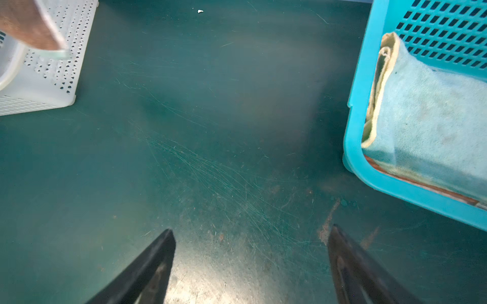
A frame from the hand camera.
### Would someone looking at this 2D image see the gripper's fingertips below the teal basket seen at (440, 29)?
Yes.

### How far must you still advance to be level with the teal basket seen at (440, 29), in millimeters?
Close to 200 millimeters.

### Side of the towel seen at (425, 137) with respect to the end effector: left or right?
Confirmed: right.

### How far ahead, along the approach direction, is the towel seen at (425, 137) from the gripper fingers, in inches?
About 4.8 inches along the axis.

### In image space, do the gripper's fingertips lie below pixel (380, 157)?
Yes.

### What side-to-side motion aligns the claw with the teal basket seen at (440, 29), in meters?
About 0.262 meters to the right.

